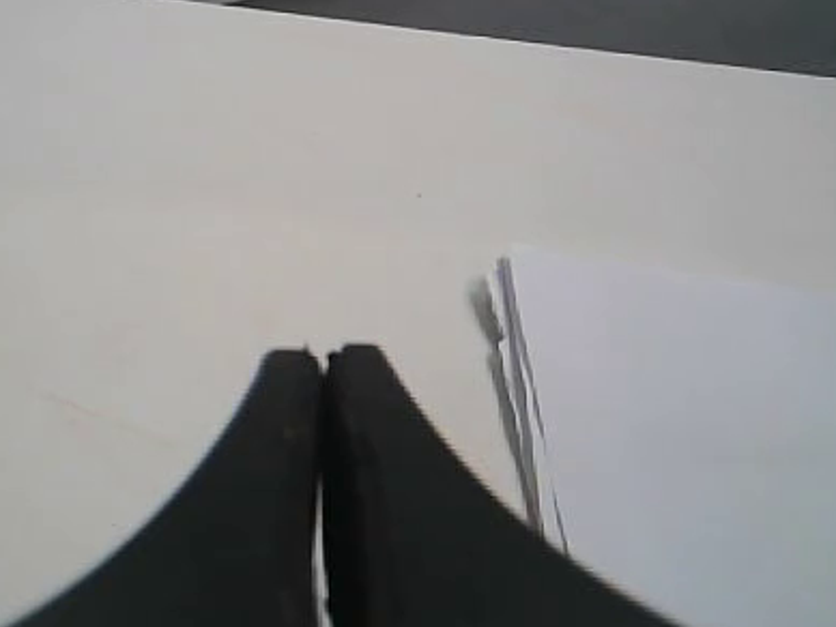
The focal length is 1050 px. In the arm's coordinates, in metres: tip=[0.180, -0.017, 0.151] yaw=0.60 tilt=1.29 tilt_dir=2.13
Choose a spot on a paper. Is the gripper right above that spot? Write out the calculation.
Paper: at (774, 458)
Spot straight below the gripper: below the image
Error right in the image ≈ 0.192 m
Error up in the image ≈ 0.173 m
Image right, in the arm's axes = (cos(yaw), sin(yaw)) = (cos(0.60), sin(0.60)) = (0.825, 0.565)
Image up, in the arm's axes = (-sin(yaw), cos(yaw)) = (-0.565, 0.825)
Move = error right × image right + error up × image up = 0.192 × (0.825, 0.565) + 0.173 × (-0.565, 0.825) = (0.061, 0.251) m
Goal = tip + move = (0.180, -0.017) + (0.061, 0.251) = (0.241, 0.234) m
Length of the move = √(0.061² + 0.251²) = 0.258 m
Lined up (within 0.02 m)? 0.258 ≥ 0.02, so no
